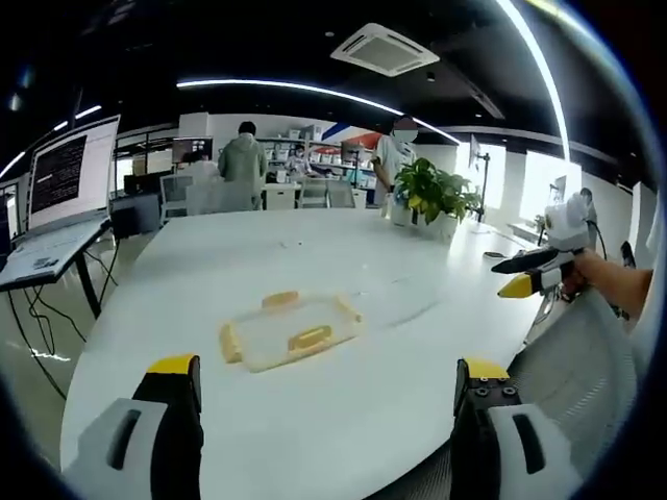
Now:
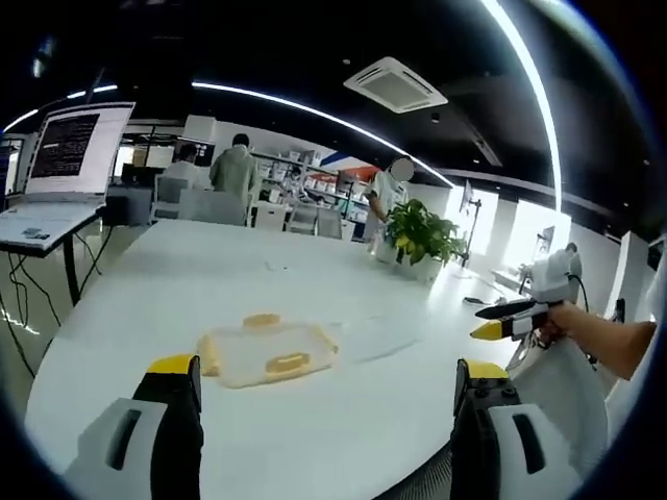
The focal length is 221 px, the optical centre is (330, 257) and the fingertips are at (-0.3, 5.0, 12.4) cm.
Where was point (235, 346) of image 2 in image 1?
[255, 329]
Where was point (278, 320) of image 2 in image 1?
[296, 297]
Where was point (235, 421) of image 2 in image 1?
[260, 404]
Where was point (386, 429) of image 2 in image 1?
[416, 397]
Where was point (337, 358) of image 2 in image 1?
[360, 327]
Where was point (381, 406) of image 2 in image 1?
[410, 372]
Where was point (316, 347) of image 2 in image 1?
[337, 318]
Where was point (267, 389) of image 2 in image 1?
[290, 367]
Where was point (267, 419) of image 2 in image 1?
[292, 398]
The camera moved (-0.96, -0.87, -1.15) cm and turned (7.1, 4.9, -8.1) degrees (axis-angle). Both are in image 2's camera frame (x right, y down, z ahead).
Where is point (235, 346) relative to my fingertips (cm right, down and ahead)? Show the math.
Same point in image 1: (255, 329)
Lens distortion: too large to triangulate
Depth ~ 28.0 cm
Right of the camera ~ -13.8 cm
Down from the camera ~ 12.8 cm
From the fingertips = (right, down, depth) - fingertips = (-13.8, 12.8, 28.0) - (-0.3, 5.0, 12.4) = (-13.5, 7.8, 15.6) cm
If I closed now, would that point be between the fingertips? no
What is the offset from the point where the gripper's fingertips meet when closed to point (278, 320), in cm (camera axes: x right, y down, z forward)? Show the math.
Same point in image 1: (296, 297)
Lens distortion: too large to triangulate
Depth ~ 34.1 cm
Right of the camera ~ -8.4 cm
Down from the camera ~ 10.1 cm
From the fingertips = (right, down, depth) - fingertips = (-8.4, 10.1, 34.1) - (-0.3, 5.0, 12.4) = (-8.1, 5.1, 21.7) cm
If I closed now, would that point be between the fingertips? no
